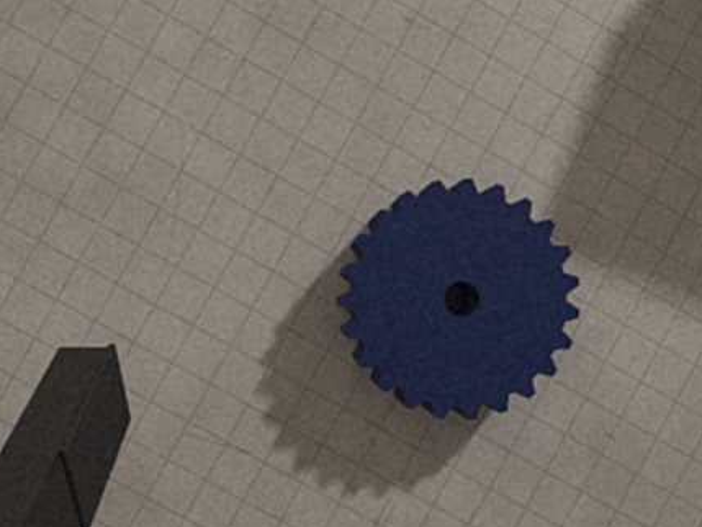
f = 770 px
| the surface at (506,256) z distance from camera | 15.0 centimeters |
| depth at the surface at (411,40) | 16.7 centimeters |
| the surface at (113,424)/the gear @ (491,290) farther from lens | The gear @ (491,290) |
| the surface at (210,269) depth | 16.1 centimeters |
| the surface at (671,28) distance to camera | 17.1 centimeters |
